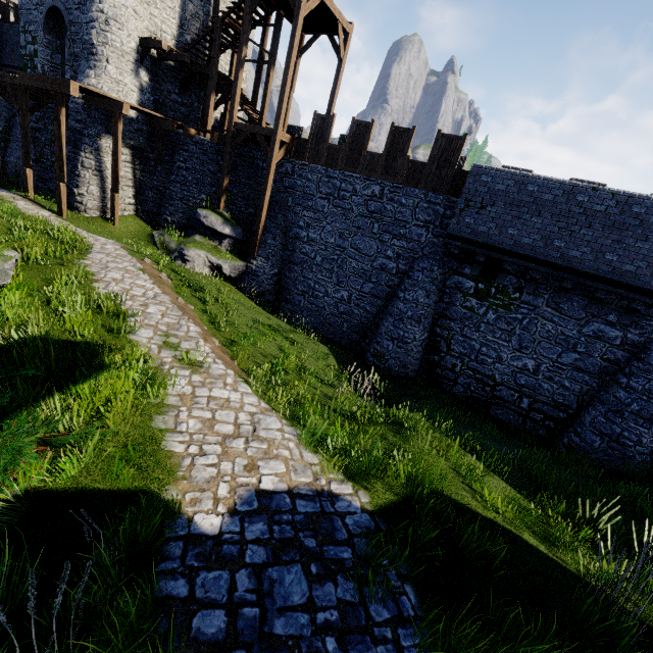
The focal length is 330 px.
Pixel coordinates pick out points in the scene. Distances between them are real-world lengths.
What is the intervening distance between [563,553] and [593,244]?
981 centimetres

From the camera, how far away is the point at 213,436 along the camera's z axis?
531cm

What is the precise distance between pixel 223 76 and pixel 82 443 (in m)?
22.7

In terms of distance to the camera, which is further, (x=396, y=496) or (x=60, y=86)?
(x=60, y=86)

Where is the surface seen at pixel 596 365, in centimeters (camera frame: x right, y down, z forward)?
(965, 140, 1167)

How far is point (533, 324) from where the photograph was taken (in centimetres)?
1244

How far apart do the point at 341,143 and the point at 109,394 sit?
18339 millimetres

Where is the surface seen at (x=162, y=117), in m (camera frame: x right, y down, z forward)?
(-8.82, -11.24, 17.59)

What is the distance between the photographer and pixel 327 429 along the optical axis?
6.82 meters

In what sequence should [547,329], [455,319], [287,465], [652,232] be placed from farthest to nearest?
[455,319] > [547,329] > [652,232] > [287,465]

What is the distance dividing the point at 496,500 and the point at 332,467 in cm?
304

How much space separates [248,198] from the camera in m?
17.9

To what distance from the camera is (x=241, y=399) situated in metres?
6.39

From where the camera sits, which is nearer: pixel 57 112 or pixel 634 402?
pixel 634 402

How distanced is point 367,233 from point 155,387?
11.9m

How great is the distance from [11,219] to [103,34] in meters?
11.8

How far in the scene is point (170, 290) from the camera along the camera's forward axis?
11.5m

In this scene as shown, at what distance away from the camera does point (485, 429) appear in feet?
37.3

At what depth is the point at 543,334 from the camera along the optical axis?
40.4 ft

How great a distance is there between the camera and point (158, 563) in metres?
3.40

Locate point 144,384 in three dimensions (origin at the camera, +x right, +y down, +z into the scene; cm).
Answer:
(-335, 106, 600)

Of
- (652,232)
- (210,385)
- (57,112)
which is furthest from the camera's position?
(57,112)

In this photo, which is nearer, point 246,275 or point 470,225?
point 470,225
